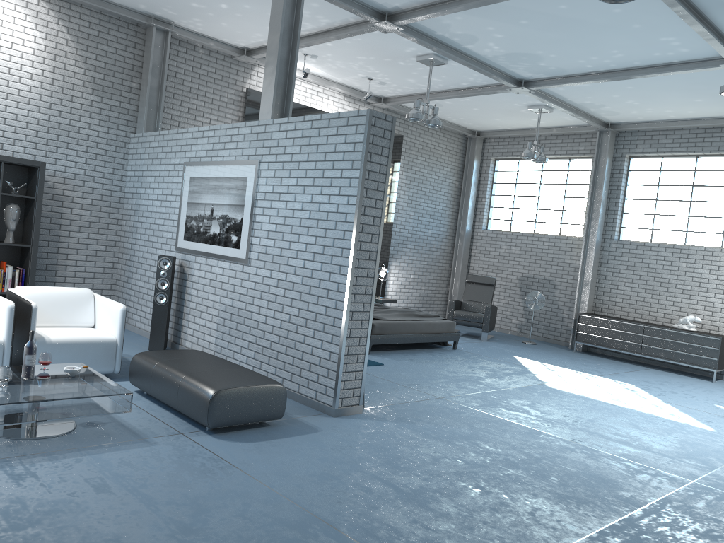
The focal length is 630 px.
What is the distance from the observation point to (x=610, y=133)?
10.8m

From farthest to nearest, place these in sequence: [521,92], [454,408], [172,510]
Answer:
[521,92] → [454,408] → [172,510]

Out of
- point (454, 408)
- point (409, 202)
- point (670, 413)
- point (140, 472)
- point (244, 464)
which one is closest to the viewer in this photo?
point (140, 472)

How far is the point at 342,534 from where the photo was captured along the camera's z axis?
3071mm

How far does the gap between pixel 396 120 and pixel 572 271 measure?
14.0 ft

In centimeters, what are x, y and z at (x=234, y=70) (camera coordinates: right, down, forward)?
(-187, -294, 917)

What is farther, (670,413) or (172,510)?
(670,413)

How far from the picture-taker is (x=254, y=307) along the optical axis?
236 inches

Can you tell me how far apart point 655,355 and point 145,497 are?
345 inches

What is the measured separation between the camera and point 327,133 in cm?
536

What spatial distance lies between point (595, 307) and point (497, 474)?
7.70m

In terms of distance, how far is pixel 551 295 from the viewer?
11.8 m

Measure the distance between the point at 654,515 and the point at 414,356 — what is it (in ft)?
15.7

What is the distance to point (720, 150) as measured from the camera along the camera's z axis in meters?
9.82

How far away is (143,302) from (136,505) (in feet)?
16.1

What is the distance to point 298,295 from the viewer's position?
5519mm

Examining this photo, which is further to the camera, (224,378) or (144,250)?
(144,250)

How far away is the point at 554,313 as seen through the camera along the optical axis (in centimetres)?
1169

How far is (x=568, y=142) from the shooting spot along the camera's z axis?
11.7 meters

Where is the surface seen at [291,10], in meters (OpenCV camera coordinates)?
(-0.69, -2.56, 6.14)

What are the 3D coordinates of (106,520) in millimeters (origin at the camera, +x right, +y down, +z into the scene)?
(-1197, 1167, 2936)

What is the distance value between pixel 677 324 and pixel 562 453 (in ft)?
20.2

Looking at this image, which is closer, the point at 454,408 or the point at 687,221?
the point at 454,408
